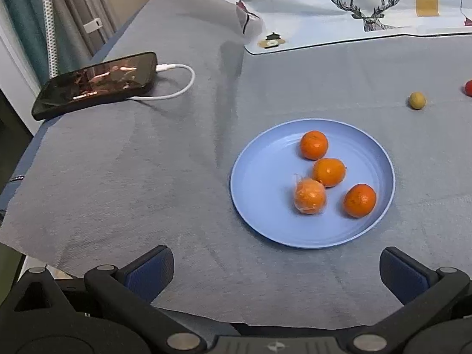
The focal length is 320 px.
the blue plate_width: 20.0 centimeters
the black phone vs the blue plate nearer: The black phone
